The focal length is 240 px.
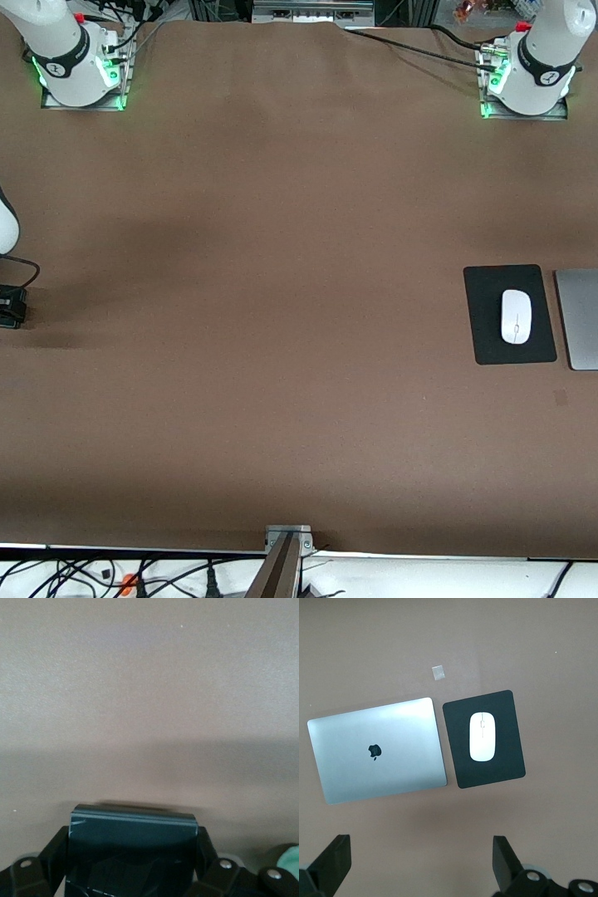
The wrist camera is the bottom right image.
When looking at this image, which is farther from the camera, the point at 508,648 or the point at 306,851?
the point at 306,851

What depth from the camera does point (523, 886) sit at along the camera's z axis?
0.098 metres

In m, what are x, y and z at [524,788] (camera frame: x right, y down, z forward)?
(0.181, 0.097, 0.582)

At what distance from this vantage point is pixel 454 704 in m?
0.560

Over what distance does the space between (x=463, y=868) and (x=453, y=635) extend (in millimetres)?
562

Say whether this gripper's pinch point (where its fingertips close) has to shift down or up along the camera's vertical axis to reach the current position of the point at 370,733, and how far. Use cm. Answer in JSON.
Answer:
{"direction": "up", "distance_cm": 9.7}

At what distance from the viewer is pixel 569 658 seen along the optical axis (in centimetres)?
54.8

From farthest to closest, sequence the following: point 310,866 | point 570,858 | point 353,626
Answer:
point 570,858 → point 353,626 → point 310,866

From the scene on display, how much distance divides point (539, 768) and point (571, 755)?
8.1 cm

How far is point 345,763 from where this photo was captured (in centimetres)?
56.4

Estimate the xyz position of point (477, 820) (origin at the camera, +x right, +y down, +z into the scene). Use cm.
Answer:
(7.0, 17.9, 59.1)

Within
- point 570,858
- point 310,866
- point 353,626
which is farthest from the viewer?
point 570,858

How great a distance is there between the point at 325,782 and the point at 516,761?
1.514ft

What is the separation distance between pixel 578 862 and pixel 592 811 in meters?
0.133

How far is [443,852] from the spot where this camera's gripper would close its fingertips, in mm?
480

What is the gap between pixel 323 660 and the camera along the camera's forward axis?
54.9 centimetres

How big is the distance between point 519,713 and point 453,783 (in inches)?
8.76

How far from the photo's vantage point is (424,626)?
1.773ft

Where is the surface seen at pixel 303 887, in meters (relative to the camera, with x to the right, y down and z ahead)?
(-0.060, 0.058, 0.095)

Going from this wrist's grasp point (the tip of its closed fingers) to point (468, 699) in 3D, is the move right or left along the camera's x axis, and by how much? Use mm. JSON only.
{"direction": "right", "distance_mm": 62}

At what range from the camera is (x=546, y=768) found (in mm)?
577

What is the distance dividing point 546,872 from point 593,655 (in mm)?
516

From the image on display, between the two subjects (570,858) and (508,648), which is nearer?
(508,648)

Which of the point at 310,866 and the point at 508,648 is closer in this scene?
the point at 310,866

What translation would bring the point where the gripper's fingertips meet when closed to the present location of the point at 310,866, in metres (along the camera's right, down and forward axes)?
(-0.049, -0.006, -0.050)

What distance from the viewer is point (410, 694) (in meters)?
0.558

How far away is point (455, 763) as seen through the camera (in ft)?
1.887
